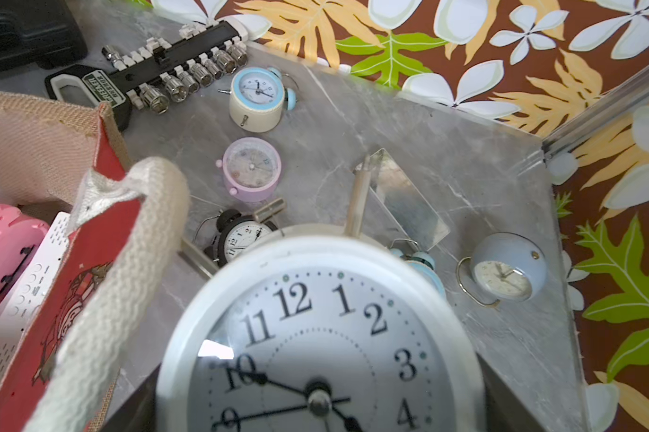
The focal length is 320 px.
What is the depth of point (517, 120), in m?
0.650
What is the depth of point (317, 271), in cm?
7.5
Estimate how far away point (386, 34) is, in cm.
55.3
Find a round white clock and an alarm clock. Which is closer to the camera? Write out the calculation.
Round white clock: pixel (288, 352), depth ≈ 7.7 cm
Alarm clock: pixel (508, 259), depth ≈ 41.1 cm
Comparison: 7.7 < 41.1
Answer: round white clock
